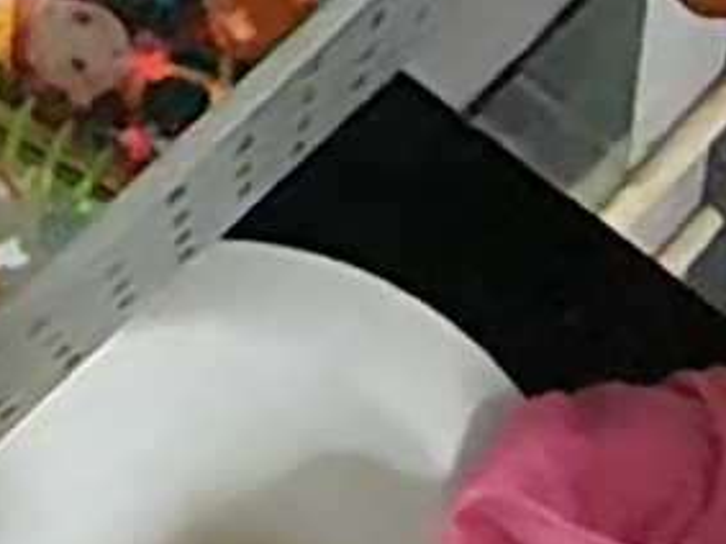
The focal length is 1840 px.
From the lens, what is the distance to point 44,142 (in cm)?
35.4

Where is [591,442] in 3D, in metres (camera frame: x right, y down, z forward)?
(0.051, 0.038, 0.409)

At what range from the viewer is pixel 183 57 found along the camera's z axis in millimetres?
367

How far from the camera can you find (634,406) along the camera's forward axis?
0.418 meters

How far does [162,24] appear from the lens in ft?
1.219

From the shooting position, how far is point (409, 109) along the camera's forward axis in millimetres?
509

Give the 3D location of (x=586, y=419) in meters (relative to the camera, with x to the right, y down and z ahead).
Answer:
(0.051, 0.033, 0.416)

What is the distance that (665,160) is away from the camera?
1.067m

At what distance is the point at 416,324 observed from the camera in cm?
44.6

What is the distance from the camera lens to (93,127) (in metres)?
0.357

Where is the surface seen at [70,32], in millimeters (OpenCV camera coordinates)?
(-56, -46, 365)

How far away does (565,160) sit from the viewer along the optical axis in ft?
3.479
